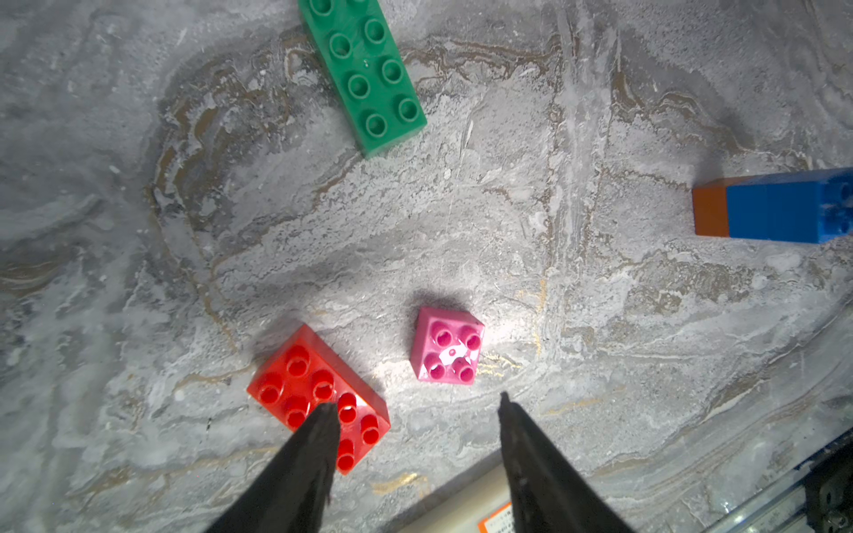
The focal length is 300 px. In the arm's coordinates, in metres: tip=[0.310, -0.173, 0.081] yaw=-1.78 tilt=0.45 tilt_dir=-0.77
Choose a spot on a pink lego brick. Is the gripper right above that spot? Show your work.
Pink lego brick: pixel (448, 337)
Spot straight below the gripper: (388, 338)
Gap right in the picture ~ 0.027 m
Gap up in the picture ~ 0.006 m
Picture right, in the arm's axes = (cos(yaw), sin(yaw)) = (cos(-1.78), sin(-1.78)) = (-0.208, -0.978)
Picture up, in the arm's axes = (-sin(yaw), cos(yaw)) = (0.978, -0.208)
Move = gap right * picture right + gap up * picture up = 0.027 * (-0.208, -0.978) + 0.006 * (0.978, -0.208) = (0.000, -0.028) m
New position = tip + move = (0.310, -0.173) + (0.000, -0.028) = (0.310, -0.201) m
Distance to move = sqrt(0.000**2 + (-0.028)**2) = 0.028 m
Lined up (within 0.02 m)? 0.028 >= 0.02, so no
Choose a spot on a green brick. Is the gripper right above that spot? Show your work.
Green brick: pixel (348, 26)
Spot straight below the gripper: (388, 338)
Gap right in the picture ~ -0.017 m
Gap up in the picture ~ 0.138 m
Picture right, in the arm's axes = (cos(yaw), sin(yaw)) = (cos(-1.78), sin(-1.78)) = (-0.208, -0.978)
Picture up, in the arm's axes = (-sin(yaw), cos(yaw)) = (0.978, -0.208)
Move = gap right * picture right + gap up * picture up = -0.017 * (-0.208, -0.978) + 0.138 * (0.978, -0.208) = (0.139, -0.012) m
New position = tip + move = (0.310, -0.173) + (0.139, -0.012) = (0.449, -0.185) m
Distance to move = sqrt(0.139**2 + (-0.012)**2) = 0.140 m
Lined up (within 0.02 m)? 0.140 >= 0.02, so no
